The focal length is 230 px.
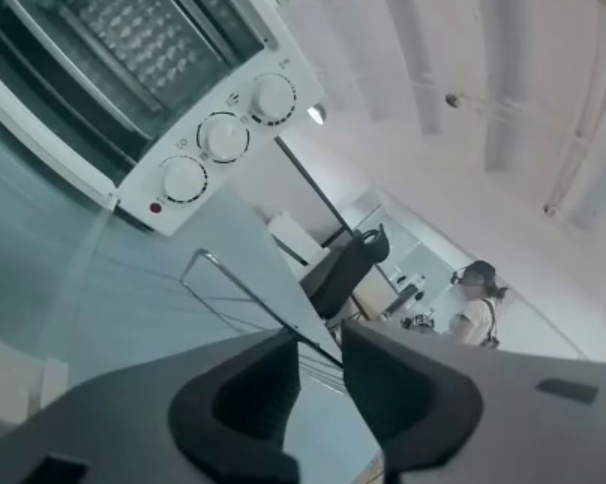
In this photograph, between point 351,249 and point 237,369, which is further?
point 351,249

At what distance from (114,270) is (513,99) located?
3.439 meters

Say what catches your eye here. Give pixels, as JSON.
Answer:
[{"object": "white ceiling", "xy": [477, 3]}]

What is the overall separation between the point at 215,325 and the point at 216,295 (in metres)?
0.054

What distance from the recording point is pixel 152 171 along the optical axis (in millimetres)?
197

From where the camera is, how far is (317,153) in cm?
477.2

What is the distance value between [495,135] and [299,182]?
10.643 feet

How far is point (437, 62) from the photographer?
2.213 m

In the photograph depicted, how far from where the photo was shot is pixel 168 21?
0.250 meters

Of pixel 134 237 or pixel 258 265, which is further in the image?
pixel 258 265

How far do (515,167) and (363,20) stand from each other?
318.3cm

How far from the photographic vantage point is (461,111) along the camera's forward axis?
8.230 ft

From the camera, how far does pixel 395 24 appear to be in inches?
85.01

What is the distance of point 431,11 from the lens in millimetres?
1644

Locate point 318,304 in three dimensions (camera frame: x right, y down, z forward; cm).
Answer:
(7.6, 31.3, 111.6)

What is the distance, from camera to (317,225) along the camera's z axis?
1.122 m

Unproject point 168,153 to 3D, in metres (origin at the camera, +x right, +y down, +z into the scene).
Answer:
(-0.132, -0.083, 0.193)

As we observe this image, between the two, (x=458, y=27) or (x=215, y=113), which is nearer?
(x=215, y=113)
